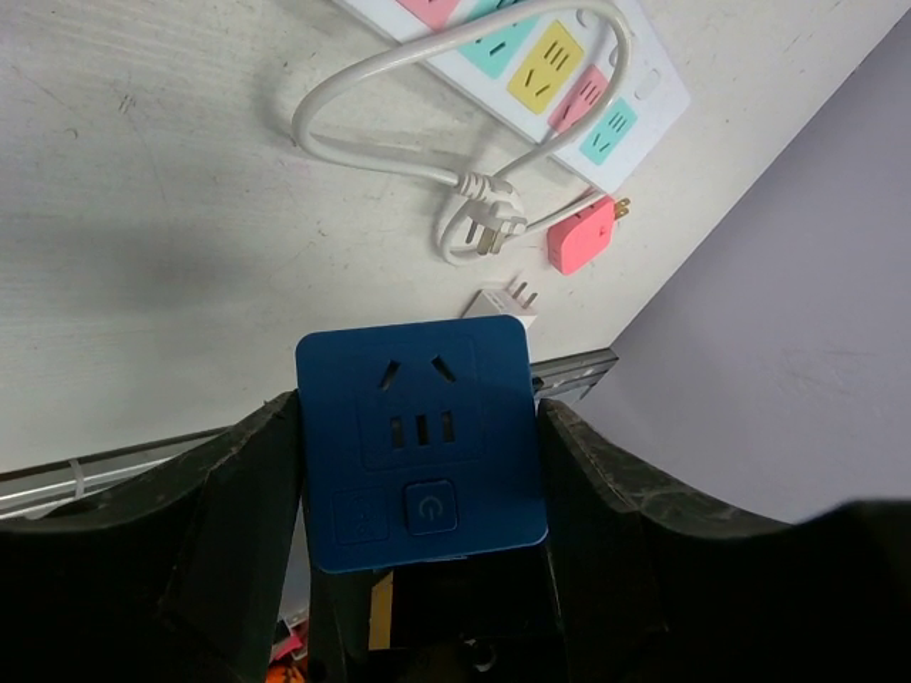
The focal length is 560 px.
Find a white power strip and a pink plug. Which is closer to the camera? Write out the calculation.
White power strip: at (543, 70), depth ≈ 24.9 cm
Pink plug: at (577, 238), depth ≈ 43.1 cm
Depths: 24.9 < 43.1
Answer: white power strip
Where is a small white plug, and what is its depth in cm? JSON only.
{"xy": [491, 302], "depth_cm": 42.7}
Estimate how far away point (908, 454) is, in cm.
61.3
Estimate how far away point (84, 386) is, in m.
0.267
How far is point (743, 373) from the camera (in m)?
0.713
